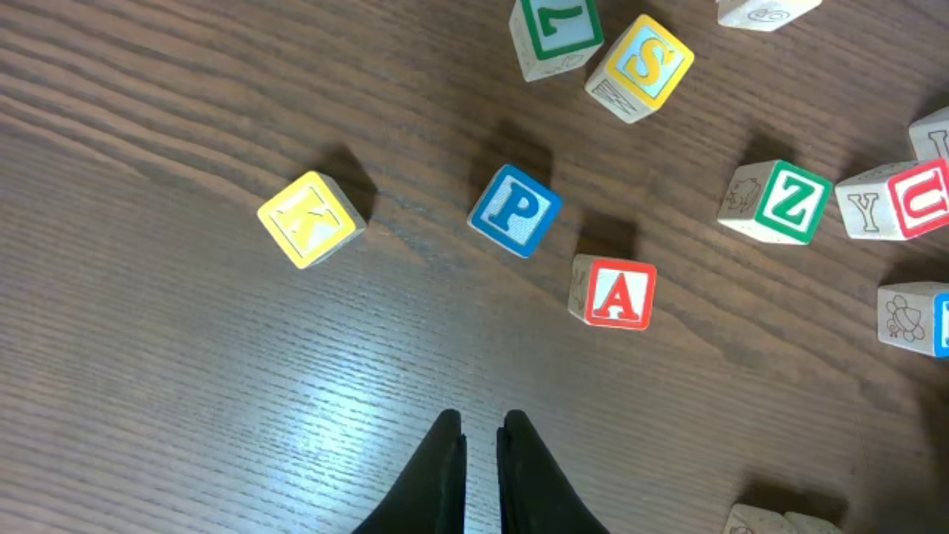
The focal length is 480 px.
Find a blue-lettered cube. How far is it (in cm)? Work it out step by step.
Position in the image: (519, 206)
Edge pixels: (485, 192), (547, 231)
Span in the image = √((547 - 485)² + (231 - 192)²) = 73 px
Actual span ≈ 3.1 cm
Distance from the camera = focal length · actual span / span in the image = 480 · 3.1 / 73 = 20.4 cm
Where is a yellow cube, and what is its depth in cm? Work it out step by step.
Position in the image: (312, 220)
Edge pixels: (278, 244), (343, 195)
Span in the image = √((343 - 278)² + (244 - 195)²) = 81 px
Actual span ≈ 3.3 cm
Distance from the camera = focal length · actual span / span in the image = 480 · 3.3 / 81 = 19.6 cm
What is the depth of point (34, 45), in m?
0.211
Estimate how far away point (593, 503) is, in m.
0.251
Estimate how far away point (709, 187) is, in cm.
23.9
